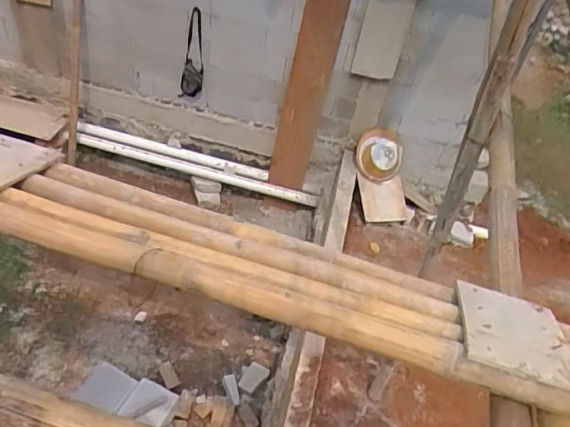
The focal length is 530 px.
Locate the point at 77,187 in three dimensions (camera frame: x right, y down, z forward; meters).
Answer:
(-0.445, -0.055, 1.110)

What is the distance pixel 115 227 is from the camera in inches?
39.66

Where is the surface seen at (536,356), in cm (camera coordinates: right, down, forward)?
(40.0, 22.8, 86.6)

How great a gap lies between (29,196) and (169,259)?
0.338 meters

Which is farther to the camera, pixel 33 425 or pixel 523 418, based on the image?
pixel 523 418

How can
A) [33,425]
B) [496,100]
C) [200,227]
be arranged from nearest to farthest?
1. [33,425]
2. [200,227]
3. [496,100]

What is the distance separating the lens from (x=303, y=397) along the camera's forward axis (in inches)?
110.67

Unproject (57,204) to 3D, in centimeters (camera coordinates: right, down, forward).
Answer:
(-45.6, -1.7, 103.6)

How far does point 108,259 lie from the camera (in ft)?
2.969

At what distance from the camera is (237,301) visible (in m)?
0.886

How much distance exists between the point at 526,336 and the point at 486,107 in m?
0.945

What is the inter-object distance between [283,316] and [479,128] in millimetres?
1138

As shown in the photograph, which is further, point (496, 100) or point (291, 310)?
point (496, 100)

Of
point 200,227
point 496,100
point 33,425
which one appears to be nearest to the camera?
point 33,425

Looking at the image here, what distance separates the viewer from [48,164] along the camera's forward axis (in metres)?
1.153

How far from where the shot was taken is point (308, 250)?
1.043m

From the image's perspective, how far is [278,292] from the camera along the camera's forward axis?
0.886 metres

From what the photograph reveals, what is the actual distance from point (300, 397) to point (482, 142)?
1.704 m

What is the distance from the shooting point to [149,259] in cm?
90.7

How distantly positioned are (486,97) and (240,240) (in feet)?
3.402

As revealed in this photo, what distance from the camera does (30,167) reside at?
3.669ft

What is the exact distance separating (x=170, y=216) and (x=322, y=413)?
2.070 metres
